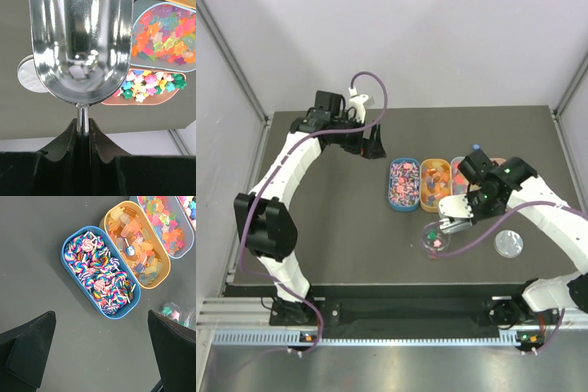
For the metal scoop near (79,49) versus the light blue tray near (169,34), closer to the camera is the metal scoop.
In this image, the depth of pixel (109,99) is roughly 0.352 m.
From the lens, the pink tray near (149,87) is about 0.362 m away.
